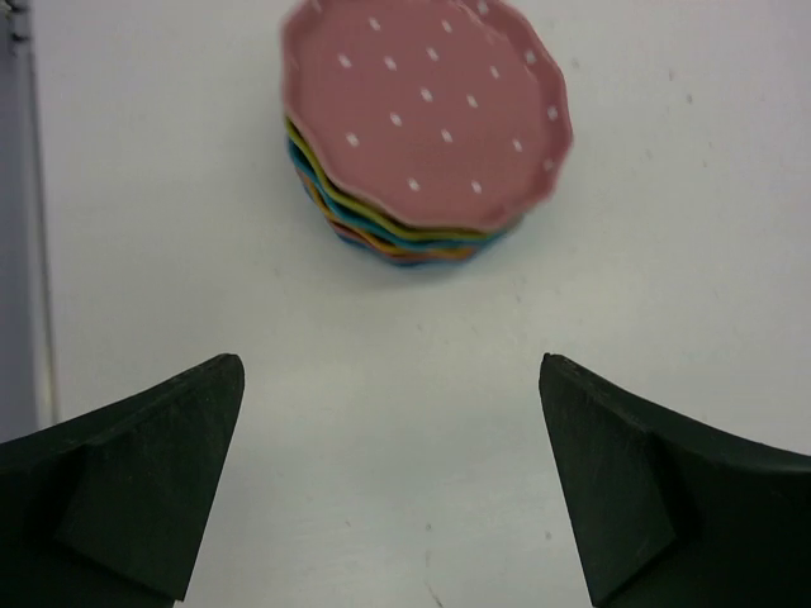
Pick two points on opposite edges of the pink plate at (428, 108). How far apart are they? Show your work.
Actual size ~ 19.1 cm
Edges: (289, 115), (568, 115)
Size in the image = 568 - 289 = 279 px
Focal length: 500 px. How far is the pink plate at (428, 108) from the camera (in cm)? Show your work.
Depth = focal length * actual size / size in the image = 500 * 19.1 / 279 = 34.2 cm
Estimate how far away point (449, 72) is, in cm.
33.7
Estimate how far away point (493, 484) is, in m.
0.379
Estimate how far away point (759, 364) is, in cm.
40.6
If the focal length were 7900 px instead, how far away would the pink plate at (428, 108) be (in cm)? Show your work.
Depth = focal length * actual size / size in the image = 7900 * 19.1 / 279 = 540.8 cm
